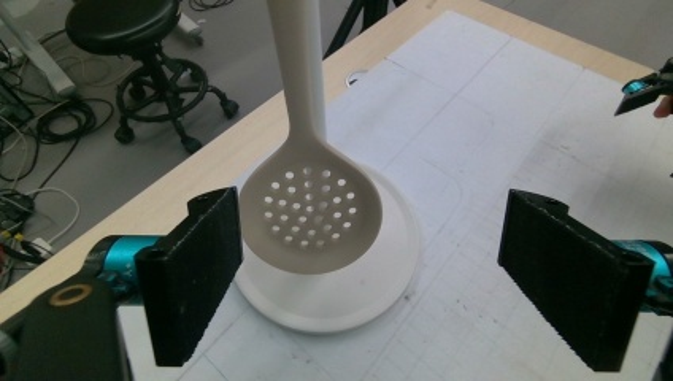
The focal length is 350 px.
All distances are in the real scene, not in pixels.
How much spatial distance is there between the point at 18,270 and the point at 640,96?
1482 millimetres

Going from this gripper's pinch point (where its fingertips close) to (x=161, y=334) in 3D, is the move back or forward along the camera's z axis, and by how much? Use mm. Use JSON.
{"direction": "back", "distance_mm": 44}

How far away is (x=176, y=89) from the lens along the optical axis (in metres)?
1.264

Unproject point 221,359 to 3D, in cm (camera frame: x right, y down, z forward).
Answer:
(-10.8, 15.8, 32.0)

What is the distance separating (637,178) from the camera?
43.8 centimetres

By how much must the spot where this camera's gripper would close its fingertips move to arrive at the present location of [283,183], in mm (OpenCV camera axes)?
(-47, -13, 128)

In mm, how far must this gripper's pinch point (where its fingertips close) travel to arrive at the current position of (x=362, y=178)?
125

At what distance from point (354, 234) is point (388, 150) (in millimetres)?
224

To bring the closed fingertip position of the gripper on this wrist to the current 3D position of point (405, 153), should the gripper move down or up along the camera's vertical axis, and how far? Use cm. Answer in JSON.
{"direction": "up", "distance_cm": 5.7}

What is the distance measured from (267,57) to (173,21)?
1.915ft

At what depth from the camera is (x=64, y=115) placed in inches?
53.85

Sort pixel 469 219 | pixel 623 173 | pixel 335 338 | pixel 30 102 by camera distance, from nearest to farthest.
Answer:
pixel 335 338 → pixel 469 219 → pixel 623 173 → pixel 30 102

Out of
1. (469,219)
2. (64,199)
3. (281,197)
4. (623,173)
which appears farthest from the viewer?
(64,199)

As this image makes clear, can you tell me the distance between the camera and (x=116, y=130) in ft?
4.153

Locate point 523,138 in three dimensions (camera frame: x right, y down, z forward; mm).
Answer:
(256, -71, 472)

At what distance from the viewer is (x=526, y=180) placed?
17.09 inches

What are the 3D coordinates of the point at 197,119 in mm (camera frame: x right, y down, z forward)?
(-548, -279, 1353)

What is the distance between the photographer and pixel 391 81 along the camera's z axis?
0.530 metres

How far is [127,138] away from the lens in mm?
1276

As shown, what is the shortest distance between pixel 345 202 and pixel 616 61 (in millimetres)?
609

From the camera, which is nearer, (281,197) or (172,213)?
(281,197)

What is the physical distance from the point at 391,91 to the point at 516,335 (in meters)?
0.358

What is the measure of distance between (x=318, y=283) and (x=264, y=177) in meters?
0.156

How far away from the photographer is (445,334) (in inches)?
13.20

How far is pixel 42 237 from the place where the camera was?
1094 mm

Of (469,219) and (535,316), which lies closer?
(535,316)

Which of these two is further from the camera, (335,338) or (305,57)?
(335,338)
